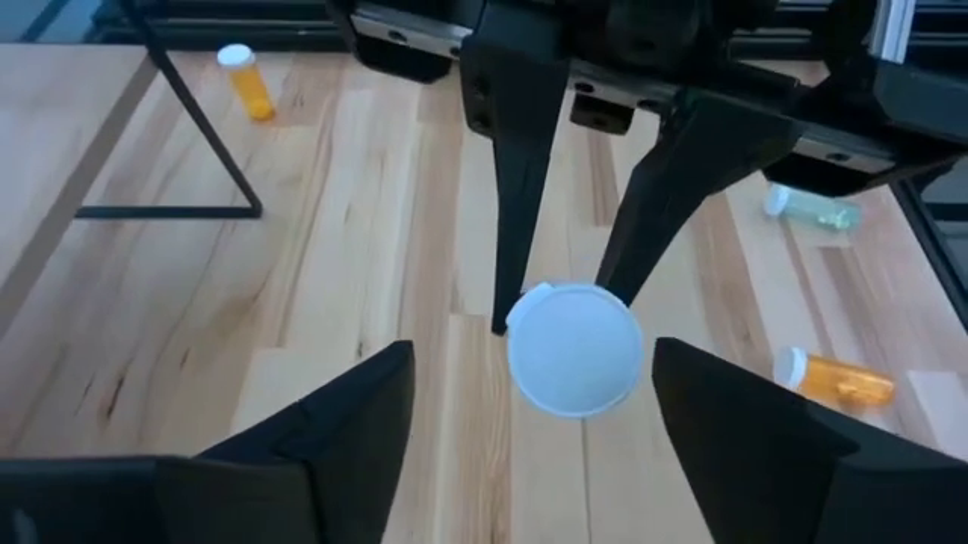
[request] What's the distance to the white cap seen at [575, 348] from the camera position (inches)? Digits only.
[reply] 3.7
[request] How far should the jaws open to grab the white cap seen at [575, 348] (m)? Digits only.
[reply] 0.026
